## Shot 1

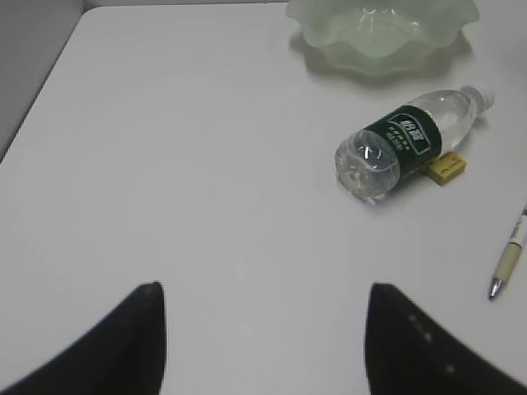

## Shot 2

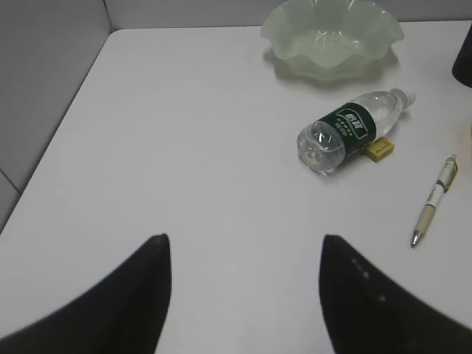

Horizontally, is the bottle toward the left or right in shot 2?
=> right
